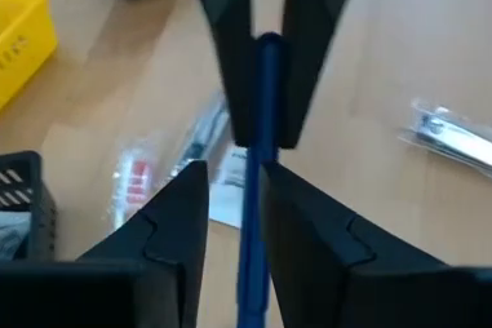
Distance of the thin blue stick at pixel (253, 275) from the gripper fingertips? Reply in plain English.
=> The fingertips are 3.6 cm from the thin blue stick at pixel (253, 275).
